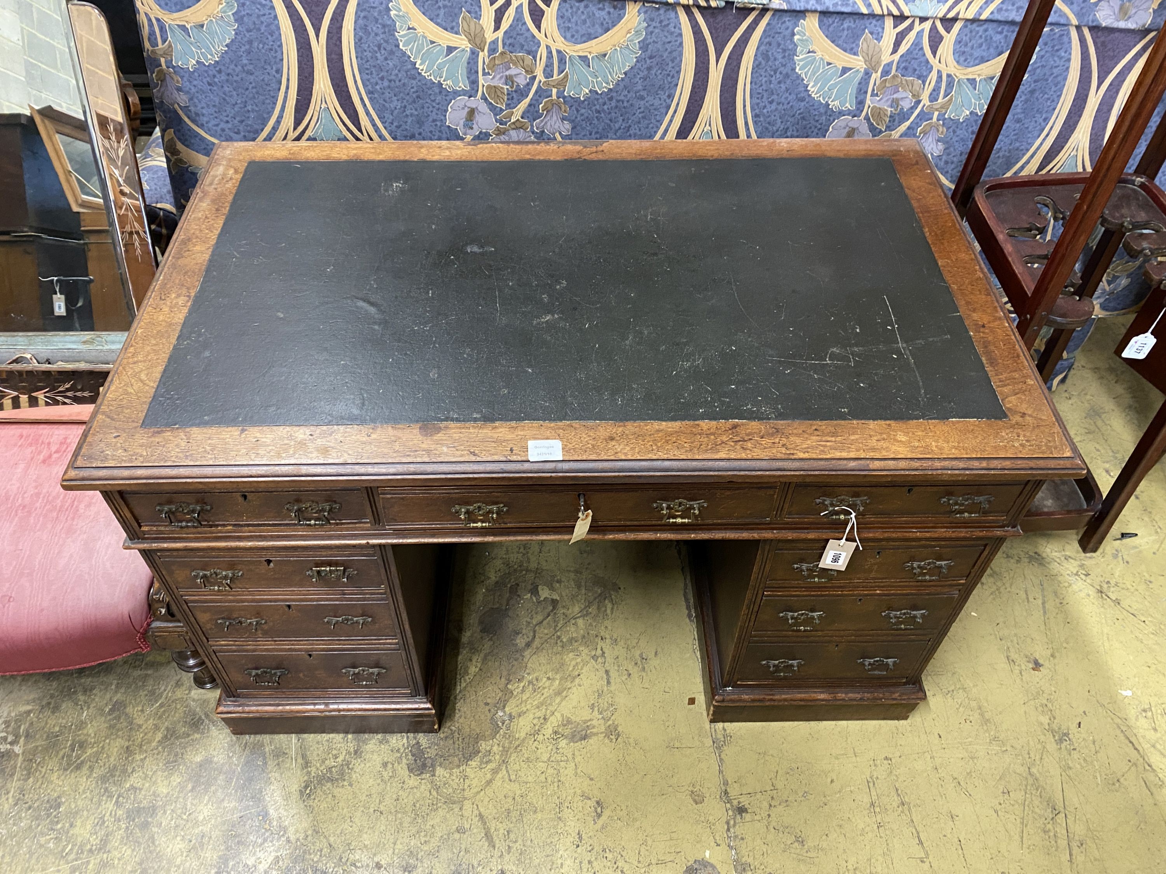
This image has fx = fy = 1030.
how long the walnut desk seen at x=603, y=350 is? Tell me briefly.
My estimate is 1.30m.
Looking at this picture, how long is the black leather desk top? Tell me briefly.
1.03m or so.
Depth estimate for the desk drawer seen at x=566, y=508, please. Tell me briefly.
About 1.31m from the camera.
Longest side of the desk drawer seen at x=566, y=508 — how long? Tell me briefly.
It's 0.50m long.
